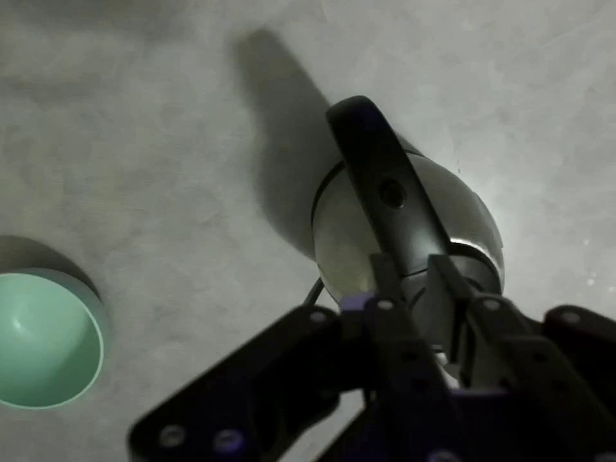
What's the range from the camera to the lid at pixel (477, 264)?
29.8 cm
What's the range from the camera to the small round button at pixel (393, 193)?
28.3 cm
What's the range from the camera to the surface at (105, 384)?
57.6 cm
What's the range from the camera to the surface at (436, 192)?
33.5 cm
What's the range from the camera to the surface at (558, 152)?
50.6 cm
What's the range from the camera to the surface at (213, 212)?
52.0 cm
